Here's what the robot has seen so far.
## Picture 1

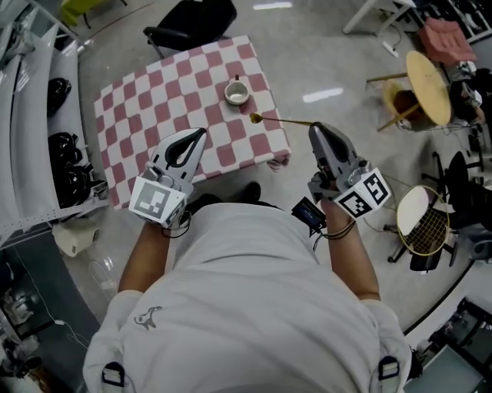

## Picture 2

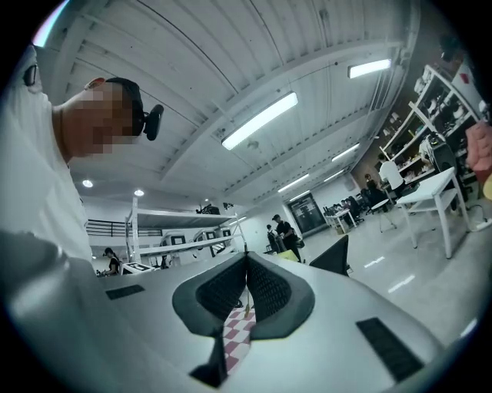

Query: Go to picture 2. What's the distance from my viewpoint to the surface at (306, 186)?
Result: ~15.8 feet
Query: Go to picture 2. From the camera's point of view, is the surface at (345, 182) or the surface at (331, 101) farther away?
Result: the surface at (345, 182)
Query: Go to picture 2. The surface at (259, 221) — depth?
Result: ~16.5 feet
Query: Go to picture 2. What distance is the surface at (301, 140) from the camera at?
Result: ~8.6 feet
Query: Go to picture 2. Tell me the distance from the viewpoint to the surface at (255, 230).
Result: ~16.5 feet
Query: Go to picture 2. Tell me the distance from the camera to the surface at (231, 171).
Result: ~9.3 feet
